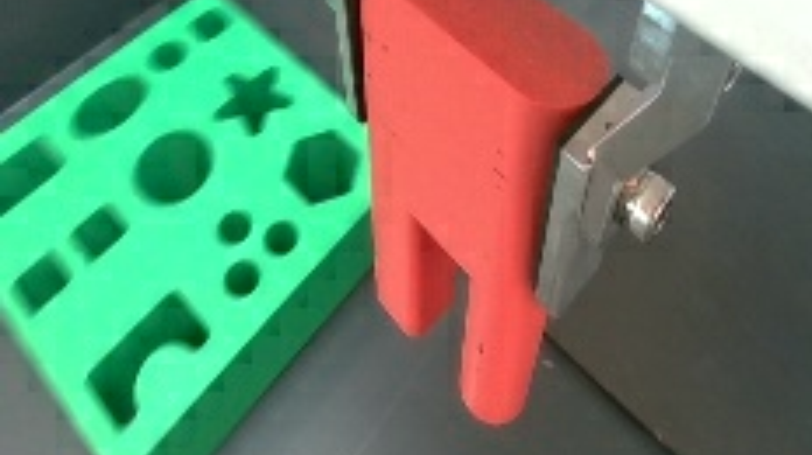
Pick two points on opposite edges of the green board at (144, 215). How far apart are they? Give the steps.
Real span: about 23.4 cm
Edges: (31, 115), (295, 350)
Apparent span = sqrt((295 - 31)^2 + (350 - 115)^2) = 353 px
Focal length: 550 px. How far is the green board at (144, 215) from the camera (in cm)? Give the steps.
Distance from the camera = focal length * real span / apparent span = 550 * 23.4 / 353 = 36.5 cm
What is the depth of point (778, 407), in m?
0.31
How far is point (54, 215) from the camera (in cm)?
35.1
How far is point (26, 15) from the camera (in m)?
0.45
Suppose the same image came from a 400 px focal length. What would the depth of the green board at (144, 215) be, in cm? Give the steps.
Distance from the camera = focal length * real span / apparent span = 400 * 23.4 / 353 = 26.5 cm
